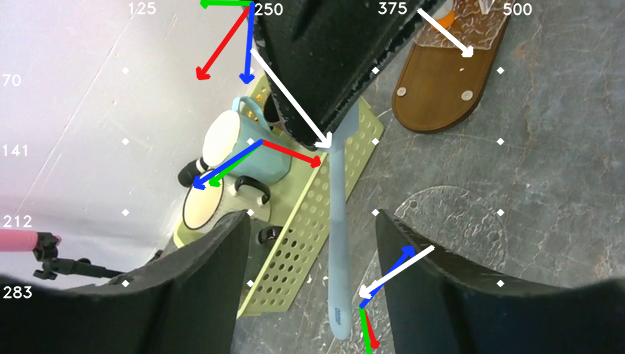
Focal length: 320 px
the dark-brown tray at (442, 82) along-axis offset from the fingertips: 0.223 meters.
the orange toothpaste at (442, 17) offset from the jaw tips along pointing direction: 0.285 meters.
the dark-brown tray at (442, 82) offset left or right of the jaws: 0.142 meters to the right.
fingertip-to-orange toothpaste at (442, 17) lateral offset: 0.145 meters to the right.
